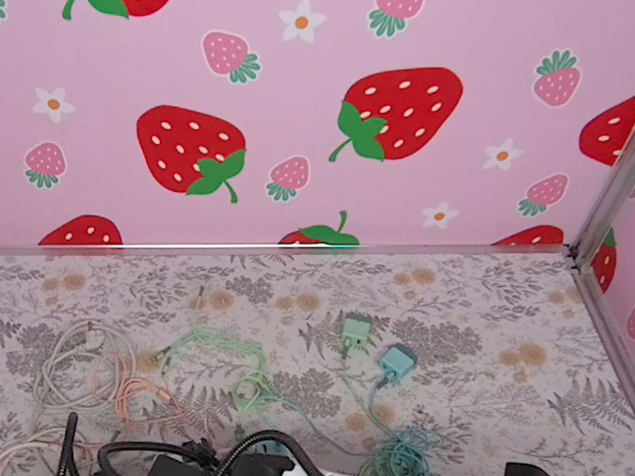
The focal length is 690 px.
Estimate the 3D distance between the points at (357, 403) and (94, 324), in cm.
43.4
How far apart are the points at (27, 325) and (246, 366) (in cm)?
37.1
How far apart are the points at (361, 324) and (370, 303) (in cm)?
7.6
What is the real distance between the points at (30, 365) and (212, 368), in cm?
28.7
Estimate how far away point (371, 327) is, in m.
1.115
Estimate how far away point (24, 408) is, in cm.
103.5
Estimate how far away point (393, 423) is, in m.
1.019
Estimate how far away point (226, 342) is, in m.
1.115
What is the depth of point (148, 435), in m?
1.009
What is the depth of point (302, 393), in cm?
105.1
